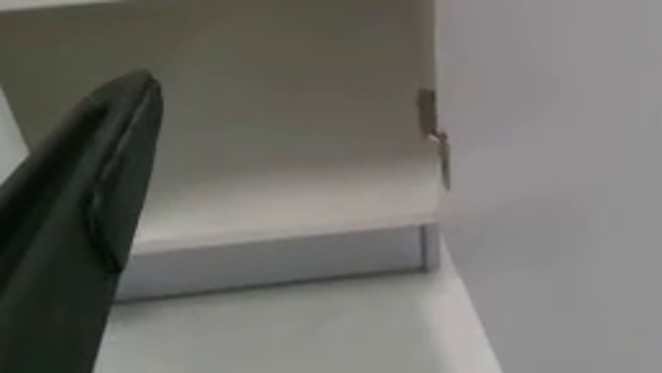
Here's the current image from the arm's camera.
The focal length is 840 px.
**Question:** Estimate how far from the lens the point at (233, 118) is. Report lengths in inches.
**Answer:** about 36.3 inches

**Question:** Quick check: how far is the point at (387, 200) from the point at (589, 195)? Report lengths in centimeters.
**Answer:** about 40.7 centimeters

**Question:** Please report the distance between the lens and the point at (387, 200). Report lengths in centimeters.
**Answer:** about 82.7 centimeters

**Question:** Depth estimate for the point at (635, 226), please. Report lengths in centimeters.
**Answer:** about 38.2 centimeters

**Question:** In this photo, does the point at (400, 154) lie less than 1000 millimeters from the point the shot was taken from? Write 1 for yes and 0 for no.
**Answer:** 1

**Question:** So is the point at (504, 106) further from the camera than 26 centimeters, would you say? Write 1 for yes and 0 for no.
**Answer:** 1

